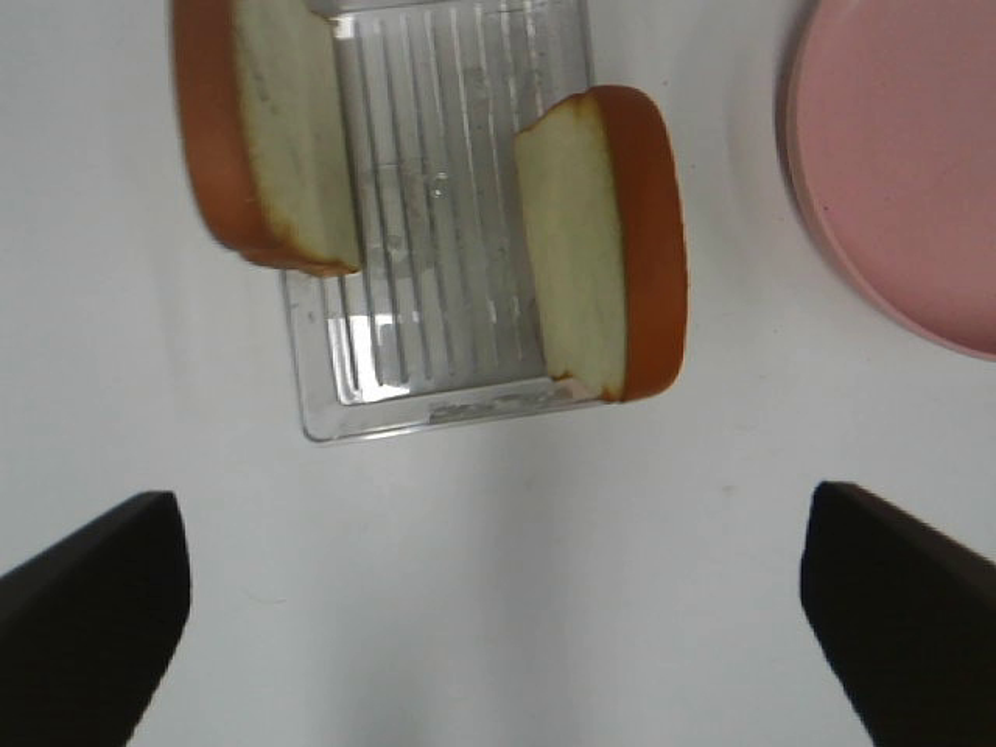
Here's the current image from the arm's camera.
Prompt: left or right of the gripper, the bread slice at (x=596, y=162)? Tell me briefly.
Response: Right, that's it.

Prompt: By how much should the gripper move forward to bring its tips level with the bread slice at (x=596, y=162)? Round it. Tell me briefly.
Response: Estimated 12cm.

